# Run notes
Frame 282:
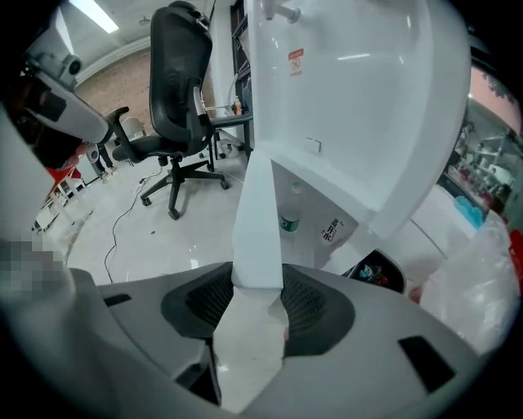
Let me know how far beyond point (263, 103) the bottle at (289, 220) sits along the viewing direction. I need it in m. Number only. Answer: 0.176
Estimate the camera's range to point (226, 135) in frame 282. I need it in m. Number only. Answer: 1.763
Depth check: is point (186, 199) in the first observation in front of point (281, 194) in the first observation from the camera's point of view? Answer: no
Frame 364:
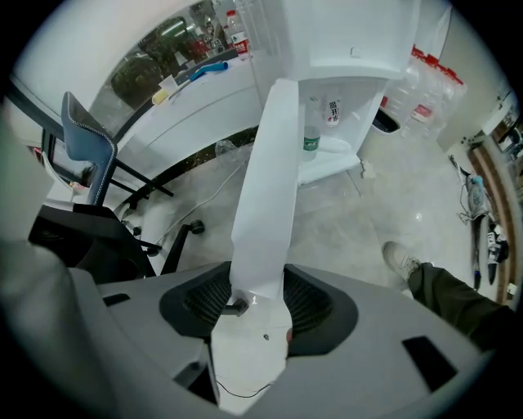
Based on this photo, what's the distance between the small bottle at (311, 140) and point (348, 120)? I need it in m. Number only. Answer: 0.178
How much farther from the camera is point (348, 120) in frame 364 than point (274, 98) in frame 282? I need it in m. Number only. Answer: 0.136
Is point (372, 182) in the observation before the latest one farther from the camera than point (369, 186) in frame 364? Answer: no
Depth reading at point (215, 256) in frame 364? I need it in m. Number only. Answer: 0.499
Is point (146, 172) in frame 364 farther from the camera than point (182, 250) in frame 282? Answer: yes
